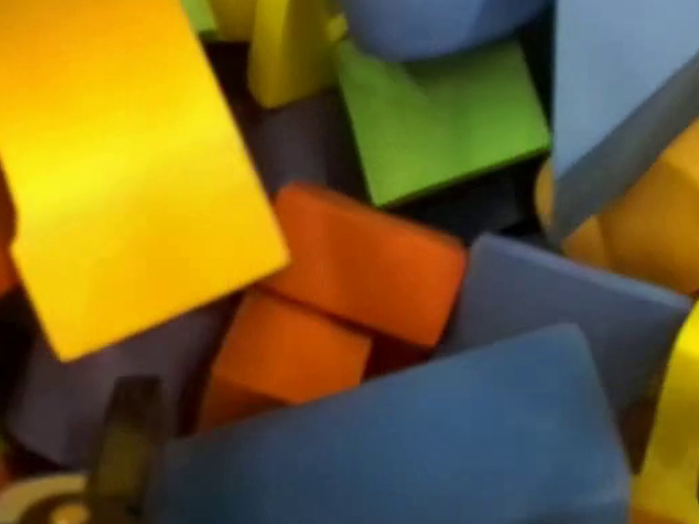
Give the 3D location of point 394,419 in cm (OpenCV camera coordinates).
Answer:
(0.7, 2.6, 16.2)

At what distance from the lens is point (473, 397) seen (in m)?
0.16

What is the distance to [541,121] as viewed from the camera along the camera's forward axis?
18.3 centimetres

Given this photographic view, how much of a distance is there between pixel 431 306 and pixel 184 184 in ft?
0.18

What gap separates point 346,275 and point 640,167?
53 millimetres

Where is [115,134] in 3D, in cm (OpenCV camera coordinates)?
(-3.7, -2.0, 15.3)

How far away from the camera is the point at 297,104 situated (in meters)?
0.20

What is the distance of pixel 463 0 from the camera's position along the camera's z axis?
161 mm

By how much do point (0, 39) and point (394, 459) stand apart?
0.09 m

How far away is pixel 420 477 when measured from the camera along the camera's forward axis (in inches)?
6.08

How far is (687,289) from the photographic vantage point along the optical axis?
0.625 ft

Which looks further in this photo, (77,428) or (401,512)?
(77,428)

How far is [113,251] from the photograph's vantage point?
6.04 inches

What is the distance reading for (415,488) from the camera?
15.4cm

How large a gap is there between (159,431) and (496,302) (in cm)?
7.3

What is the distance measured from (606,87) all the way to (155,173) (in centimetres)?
6.8

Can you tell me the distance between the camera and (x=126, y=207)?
15.4cm

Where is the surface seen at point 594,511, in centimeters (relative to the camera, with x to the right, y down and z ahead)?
(3.5, 3.6, 14.5)

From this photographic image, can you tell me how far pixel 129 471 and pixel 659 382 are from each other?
100mm

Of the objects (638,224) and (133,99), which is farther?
(638,224)
